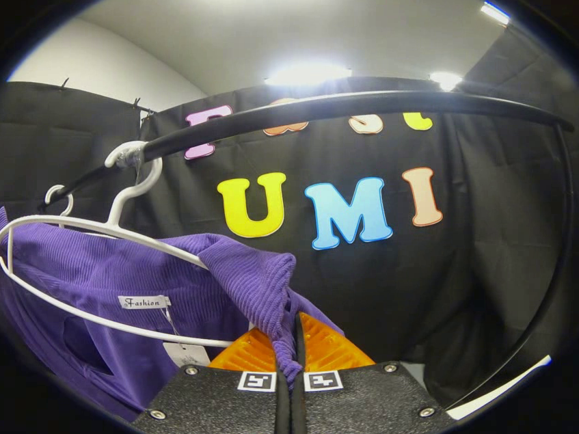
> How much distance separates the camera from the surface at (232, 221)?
About 1.031 meters.
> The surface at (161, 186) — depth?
About 1.033 meters.
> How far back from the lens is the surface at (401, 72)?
About 2.214 meters.
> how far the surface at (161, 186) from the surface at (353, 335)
About 1.353 meters.
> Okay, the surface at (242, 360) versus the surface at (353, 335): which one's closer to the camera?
The surface at (242, 360).
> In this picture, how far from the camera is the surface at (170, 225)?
About 1.023 meters.
